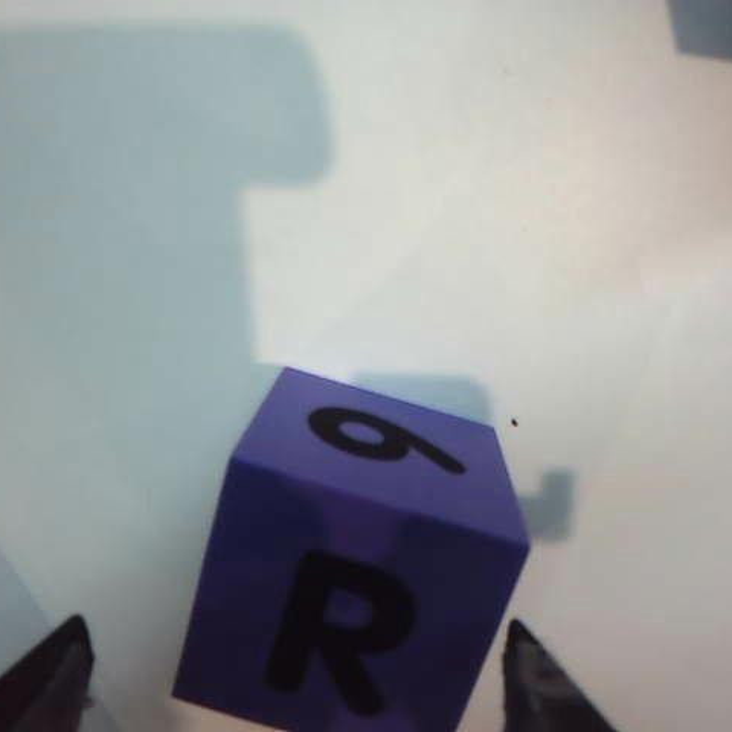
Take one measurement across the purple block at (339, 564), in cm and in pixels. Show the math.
Physical size ≈ 5.0 cm
Edge pixels: (214, 528), (502, 611)
Size in pixels = √((502 − 214)² + (611 − 528)²) = 300 px
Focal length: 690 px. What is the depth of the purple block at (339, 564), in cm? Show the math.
Distance from the camera = focal length × physical size ÷ size in pixels = 690 × 5.0 ÷ 300 = 11.5 cm
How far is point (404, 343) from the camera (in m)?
0.155
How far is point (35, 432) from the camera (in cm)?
16.9
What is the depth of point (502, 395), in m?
0.157
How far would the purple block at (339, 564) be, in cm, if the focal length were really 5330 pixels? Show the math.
Distance from the camera = focal length × physical size ÷ size in pixels = 5330 × 5.0 ÷ 300 = 88.8 cm
